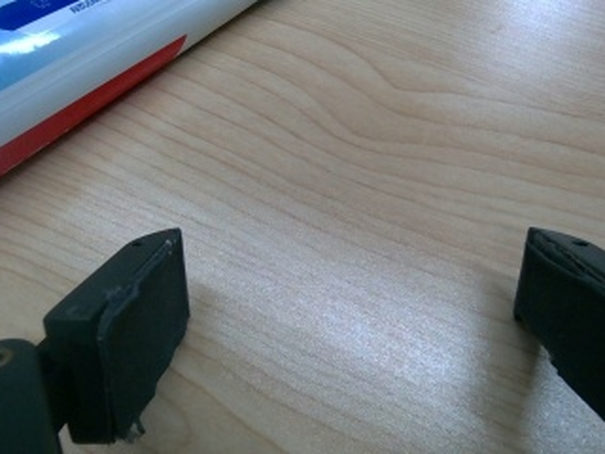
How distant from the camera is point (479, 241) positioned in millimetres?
111

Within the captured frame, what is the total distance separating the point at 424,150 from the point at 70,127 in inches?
4.30

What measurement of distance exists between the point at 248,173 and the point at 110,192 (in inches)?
1.62

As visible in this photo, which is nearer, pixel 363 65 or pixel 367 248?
pixel 367 248

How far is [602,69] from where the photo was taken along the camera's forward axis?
0.459 feet

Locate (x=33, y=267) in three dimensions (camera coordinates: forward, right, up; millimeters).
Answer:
(112, -73, -11)

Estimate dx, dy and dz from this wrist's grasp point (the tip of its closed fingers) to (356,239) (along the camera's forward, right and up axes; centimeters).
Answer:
(0.1, 0.3, 0.3)

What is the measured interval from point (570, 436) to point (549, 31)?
0.455 ft

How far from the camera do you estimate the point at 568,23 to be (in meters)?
0.152

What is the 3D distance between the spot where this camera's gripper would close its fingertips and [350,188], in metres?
0.020

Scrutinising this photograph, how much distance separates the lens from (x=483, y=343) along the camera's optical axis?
9.8 centimetres

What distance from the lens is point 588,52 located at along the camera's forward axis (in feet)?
0.473

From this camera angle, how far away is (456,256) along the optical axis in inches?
4.29

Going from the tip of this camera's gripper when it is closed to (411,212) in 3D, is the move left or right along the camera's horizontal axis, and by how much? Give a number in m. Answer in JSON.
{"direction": "right", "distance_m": 0.019}

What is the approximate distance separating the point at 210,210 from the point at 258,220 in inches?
0.56

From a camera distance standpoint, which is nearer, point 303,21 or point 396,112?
point 396,112

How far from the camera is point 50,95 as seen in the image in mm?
116

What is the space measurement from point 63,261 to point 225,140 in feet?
0.189

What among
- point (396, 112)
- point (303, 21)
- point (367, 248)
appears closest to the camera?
point (367, 248)

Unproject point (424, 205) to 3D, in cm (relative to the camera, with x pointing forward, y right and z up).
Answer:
(11.7, 3.5, 0.6)

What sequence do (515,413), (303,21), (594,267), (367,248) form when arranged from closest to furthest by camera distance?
(594,267) → (515,413) → (367,248) → (303,21)

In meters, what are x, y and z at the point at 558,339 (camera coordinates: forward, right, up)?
(0.074, 0.047, -0.021)

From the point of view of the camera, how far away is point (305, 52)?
0.488ft

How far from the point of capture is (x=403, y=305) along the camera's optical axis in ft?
0.339

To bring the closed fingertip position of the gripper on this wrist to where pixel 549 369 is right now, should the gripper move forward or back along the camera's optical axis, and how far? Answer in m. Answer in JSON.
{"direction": "back", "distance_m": 0.018}

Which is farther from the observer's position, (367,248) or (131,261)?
(367,248)
